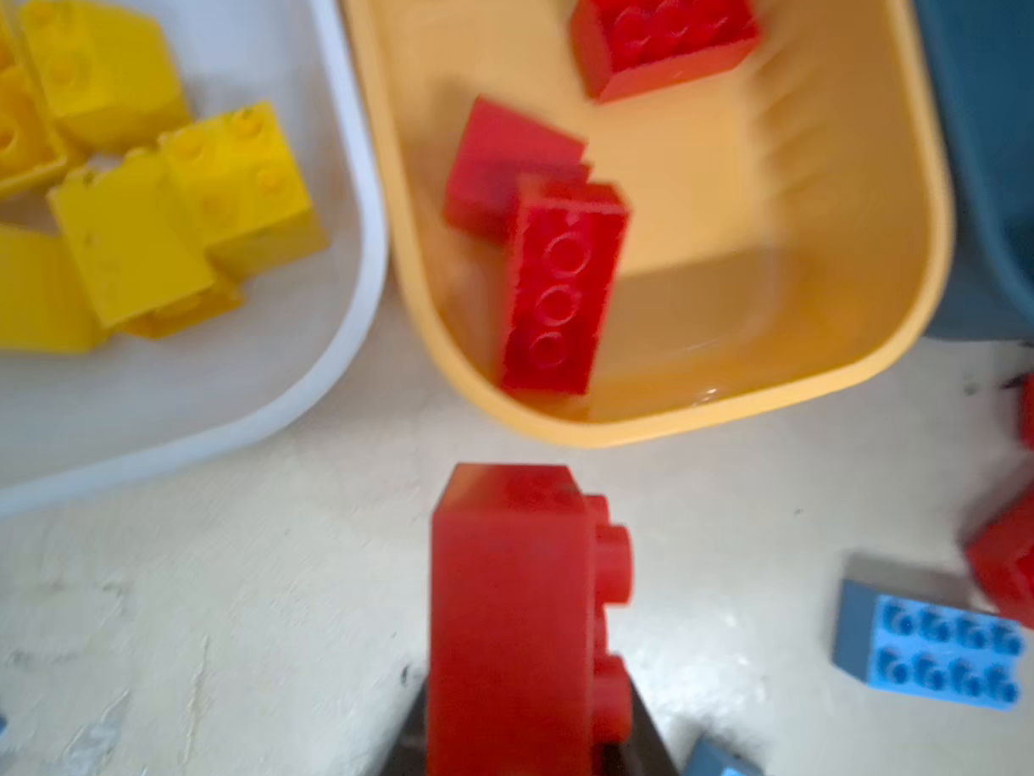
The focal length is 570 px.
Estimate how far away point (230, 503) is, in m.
0.187
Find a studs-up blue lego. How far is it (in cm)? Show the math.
Location: (925, 650)
Edge pixels: (838, 628), (1015, 672)
Apparent size = sqrt((1015 - 838)^2 + (672 - 628)^2) = 182 px
True size: about 6.7 cm
Depth = focal length * true size / apparent size = 570 * 6.7 / 182 = 21.0 cm
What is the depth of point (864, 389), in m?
0.230
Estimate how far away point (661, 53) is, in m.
0.206
